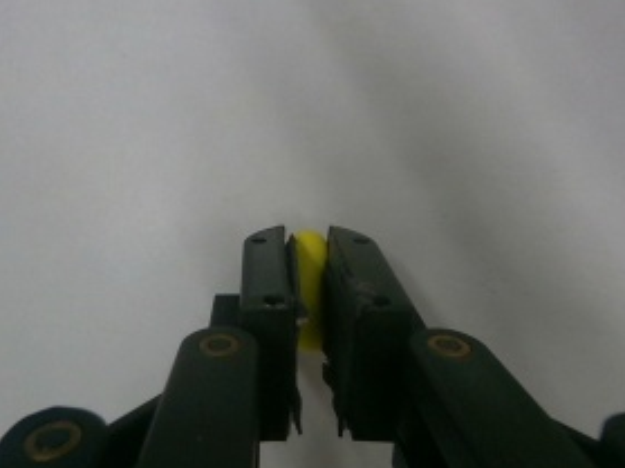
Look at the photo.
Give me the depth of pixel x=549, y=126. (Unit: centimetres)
13.3 centimetres
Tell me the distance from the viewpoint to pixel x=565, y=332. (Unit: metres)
0.126 metres
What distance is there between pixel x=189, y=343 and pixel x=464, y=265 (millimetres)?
78 millimetres
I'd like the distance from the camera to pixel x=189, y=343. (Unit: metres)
0.072 metres
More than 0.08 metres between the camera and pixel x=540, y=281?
yes
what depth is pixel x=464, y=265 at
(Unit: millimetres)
126 millimetres
